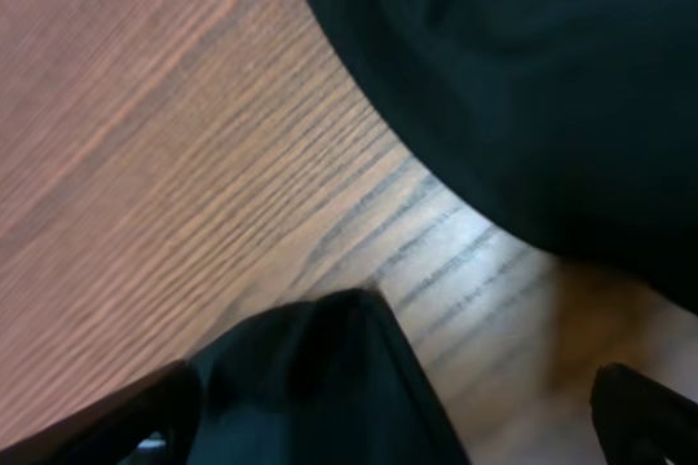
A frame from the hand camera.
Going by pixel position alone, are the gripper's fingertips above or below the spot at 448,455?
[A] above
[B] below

A

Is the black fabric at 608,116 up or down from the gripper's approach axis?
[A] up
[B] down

A

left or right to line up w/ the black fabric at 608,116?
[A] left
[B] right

B

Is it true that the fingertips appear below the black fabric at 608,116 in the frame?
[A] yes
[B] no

A

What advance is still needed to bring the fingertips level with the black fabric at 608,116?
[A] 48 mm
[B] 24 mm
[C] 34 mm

C

